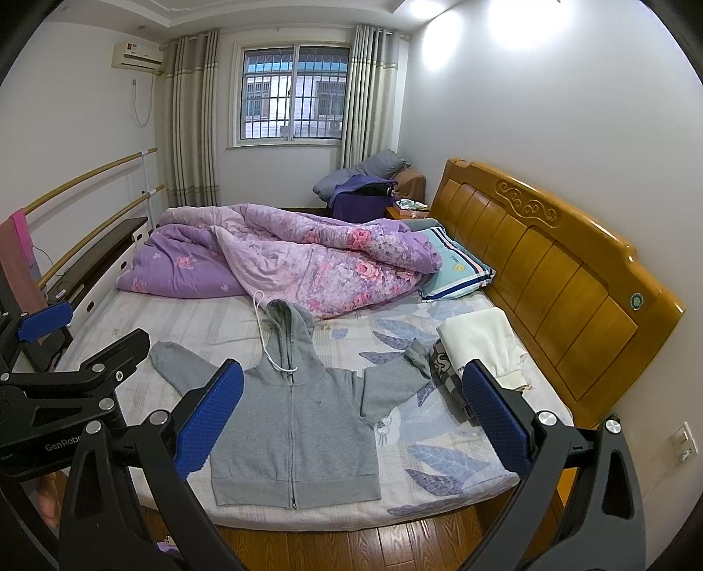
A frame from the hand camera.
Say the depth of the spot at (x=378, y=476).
57.7 cm or so.

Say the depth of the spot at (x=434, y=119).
206.5 cm or so.

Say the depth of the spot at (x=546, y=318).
86.5 cm or so.

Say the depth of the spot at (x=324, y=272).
116.5 cm or so.

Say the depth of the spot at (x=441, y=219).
178.9 cm or so.

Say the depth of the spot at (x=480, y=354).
76.9 cm or so.

